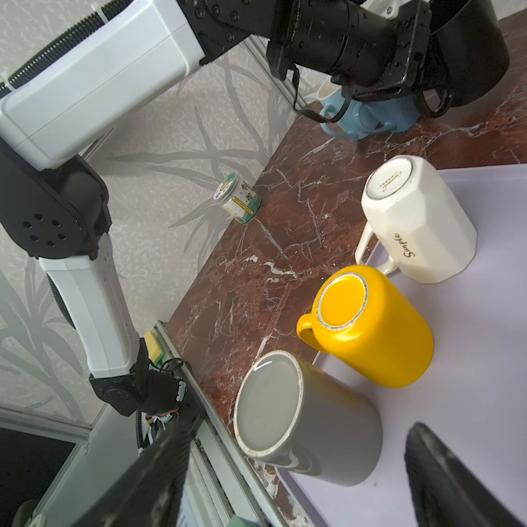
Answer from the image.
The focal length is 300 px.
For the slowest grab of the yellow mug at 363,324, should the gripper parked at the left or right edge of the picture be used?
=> Left
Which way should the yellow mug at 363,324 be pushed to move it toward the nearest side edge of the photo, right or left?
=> Right
